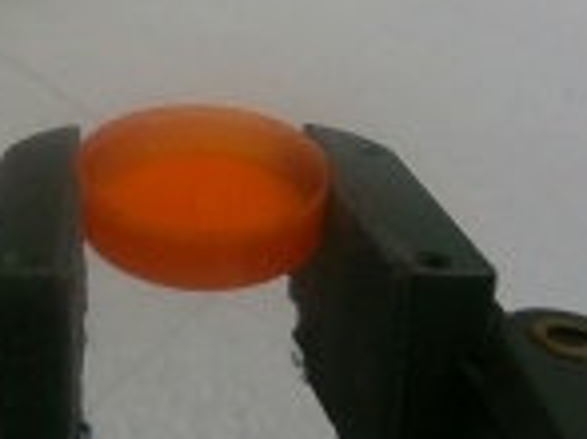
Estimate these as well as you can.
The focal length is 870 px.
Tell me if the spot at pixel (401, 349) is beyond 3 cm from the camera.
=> Yep.
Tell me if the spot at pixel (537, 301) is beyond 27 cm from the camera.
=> Nope.
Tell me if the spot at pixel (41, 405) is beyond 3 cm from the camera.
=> Yep.
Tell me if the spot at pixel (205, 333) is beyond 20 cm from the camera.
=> Nope.
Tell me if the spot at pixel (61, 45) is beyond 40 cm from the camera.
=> Nope.
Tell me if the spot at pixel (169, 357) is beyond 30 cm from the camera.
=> Nope.
